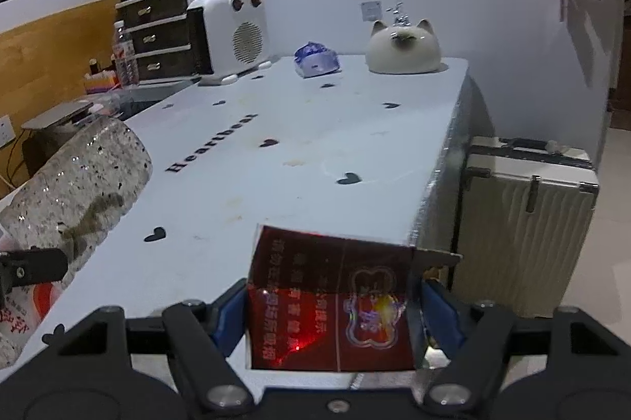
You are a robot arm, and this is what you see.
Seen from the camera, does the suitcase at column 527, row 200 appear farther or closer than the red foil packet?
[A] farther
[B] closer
A
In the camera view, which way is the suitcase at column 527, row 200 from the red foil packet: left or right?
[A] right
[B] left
A
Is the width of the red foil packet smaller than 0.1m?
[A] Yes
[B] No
A
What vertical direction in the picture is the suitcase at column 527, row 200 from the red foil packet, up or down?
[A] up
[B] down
A
